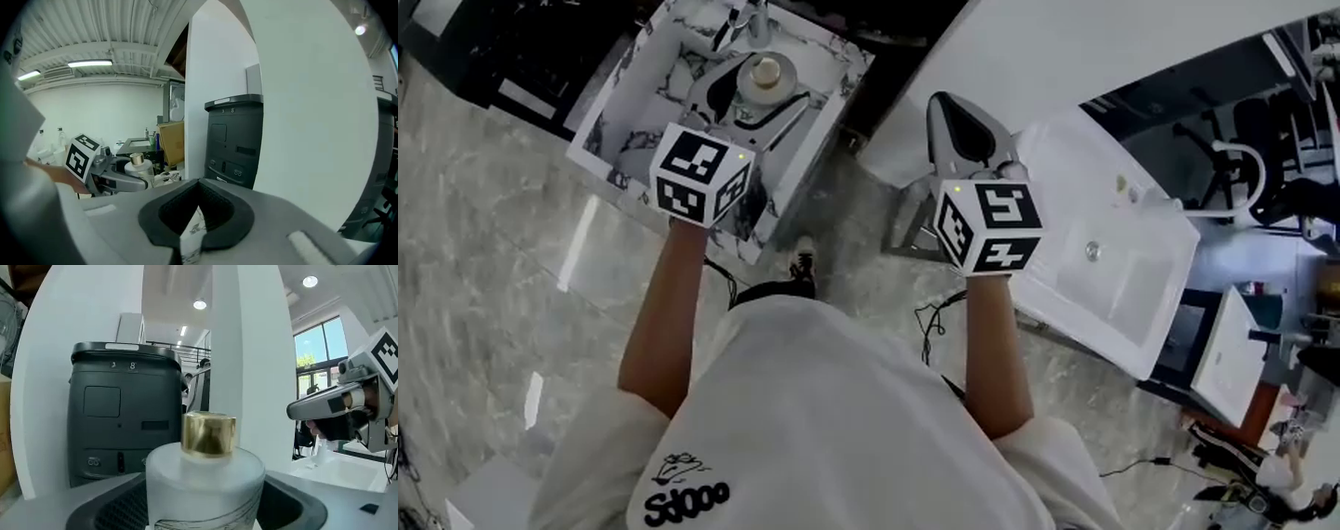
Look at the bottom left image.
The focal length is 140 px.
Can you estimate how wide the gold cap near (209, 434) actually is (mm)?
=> Roughly 33 millimetres.
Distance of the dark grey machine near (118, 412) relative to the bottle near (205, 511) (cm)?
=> Roughly 54.0 centimetres.
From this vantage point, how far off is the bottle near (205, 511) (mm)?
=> Roughly 72 millimetres.
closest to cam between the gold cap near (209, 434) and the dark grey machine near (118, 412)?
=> The gold cap.
